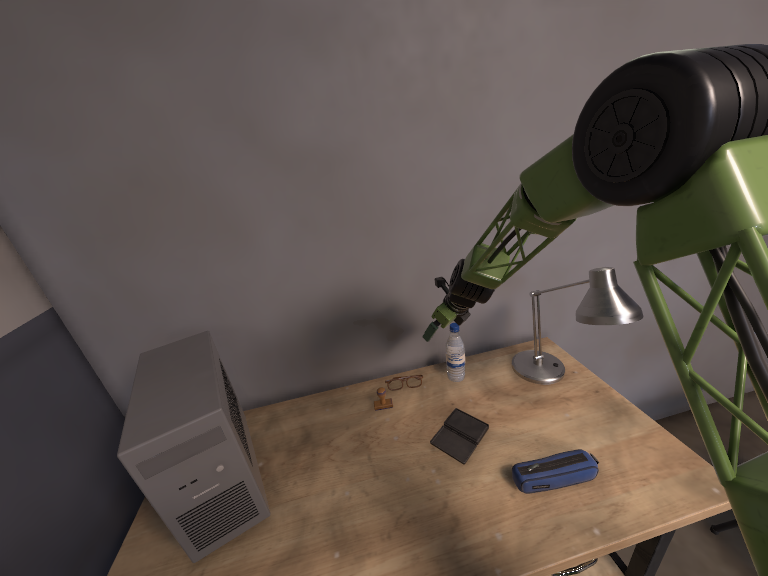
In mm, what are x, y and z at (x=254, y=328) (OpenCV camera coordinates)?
(-416, 130, 1005)

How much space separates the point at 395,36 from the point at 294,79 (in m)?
0.274

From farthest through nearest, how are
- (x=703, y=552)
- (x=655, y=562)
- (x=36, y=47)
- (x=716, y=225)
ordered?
(x=703, y=552) > (x=655, y=562) > (x=36, y=47) > (x=716, y=225)

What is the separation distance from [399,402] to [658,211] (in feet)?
2.973

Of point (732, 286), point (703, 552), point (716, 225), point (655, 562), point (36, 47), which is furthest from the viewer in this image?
point (703, 552)

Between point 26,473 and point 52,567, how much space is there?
0.231m

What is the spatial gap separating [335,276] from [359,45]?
0.612 metres

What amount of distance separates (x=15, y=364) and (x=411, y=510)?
0.992 metres

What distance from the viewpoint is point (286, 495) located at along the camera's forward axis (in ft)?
2.630

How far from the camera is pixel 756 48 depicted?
250 mm

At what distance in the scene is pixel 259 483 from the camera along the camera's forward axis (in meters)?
0.752

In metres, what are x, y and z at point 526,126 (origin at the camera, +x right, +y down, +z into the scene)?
(0.427, -0.484, 0.936)

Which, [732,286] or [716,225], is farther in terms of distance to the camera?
[732,286]

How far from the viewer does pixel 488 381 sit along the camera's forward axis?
1.076m

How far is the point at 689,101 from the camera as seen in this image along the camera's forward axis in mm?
231

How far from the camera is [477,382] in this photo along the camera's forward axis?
1.078 m

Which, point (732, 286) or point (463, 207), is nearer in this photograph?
point (732, 286)

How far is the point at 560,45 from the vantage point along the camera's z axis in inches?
34.18

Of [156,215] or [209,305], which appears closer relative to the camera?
[156,215]

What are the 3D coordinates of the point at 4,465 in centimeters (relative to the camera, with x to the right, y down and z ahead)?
(-81.6, 38.2, 67.2)

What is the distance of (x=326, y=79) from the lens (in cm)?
78.5

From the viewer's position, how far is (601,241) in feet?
3.801

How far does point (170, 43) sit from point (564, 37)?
3.279 ft
